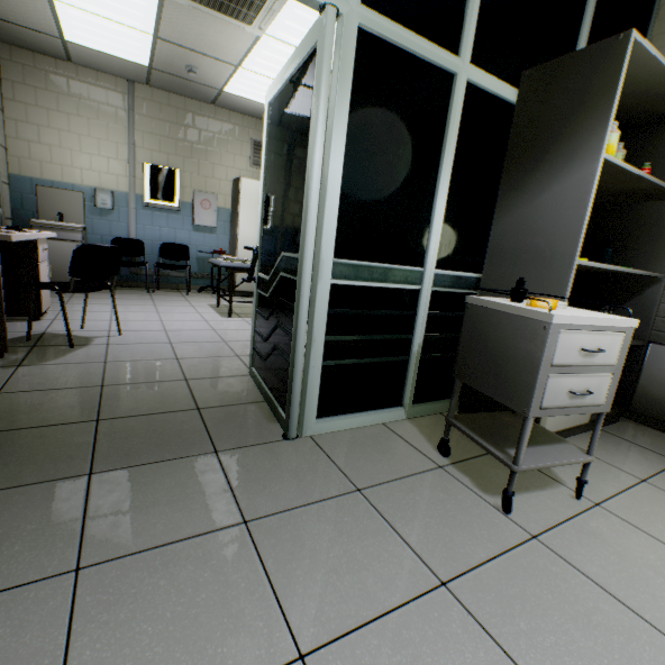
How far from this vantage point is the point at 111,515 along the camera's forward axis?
4.23 feet

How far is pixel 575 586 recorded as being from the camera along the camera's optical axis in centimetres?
119

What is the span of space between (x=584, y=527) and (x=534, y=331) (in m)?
0.86

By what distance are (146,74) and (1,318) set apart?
482cm

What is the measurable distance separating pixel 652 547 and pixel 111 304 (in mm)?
5548

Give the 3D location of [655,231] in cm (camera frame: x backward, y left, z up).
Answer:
(-246, -224, 70)

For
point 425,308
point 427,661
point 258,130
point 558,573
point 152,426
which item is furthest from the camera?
point 258,130

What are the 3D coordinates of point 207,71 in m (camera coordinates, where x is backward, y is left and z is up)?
(-5.14, 1.77, 3.69)

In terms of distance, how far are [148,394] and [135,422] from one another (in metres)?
0.38

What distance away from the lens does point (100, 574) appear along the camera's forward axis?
106cm

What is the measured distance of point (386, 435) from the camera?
208 centimetres

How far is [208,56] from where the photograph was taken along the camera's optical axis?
15.5ft

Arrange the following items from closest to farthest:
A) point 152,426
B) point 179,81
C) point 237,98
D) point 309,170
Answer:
1. point 309,170
2. point 152,426
3. point 179,81
4. point 237,98

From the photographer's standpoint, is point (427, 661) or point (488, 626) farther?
point (488, 626)

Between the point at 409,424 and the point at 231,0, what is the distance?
419 cm

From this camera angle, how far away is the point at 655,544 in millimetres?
1423

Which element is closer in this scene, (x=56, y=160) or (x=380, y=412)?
(x=380, y=412)

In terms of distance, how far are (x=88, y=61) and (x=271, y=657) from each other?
7.29m

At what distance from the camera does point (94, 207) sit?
597 cm

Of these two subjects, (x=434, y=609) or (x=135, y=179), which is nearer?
(x=434, y=609)

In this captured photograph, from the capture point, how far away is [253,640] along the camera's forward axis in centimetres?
93

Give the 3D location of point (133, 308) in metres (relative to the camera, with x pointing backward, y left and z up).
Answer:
(-4.76, 2.61, 0.31)

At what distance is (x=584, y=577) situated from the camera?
1.23 m
